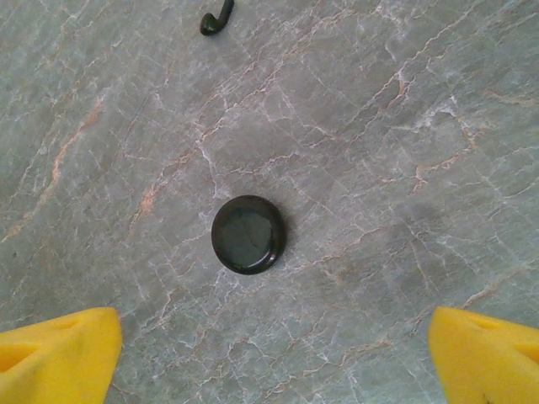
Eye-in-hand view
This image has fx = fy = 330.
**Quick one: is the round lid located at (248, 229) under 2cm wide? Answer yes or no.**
No.

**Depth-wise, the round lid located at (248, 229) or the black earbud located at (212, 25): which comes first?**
The round lid.

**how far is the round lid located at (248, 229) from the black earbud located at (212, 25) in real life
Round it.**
6in.

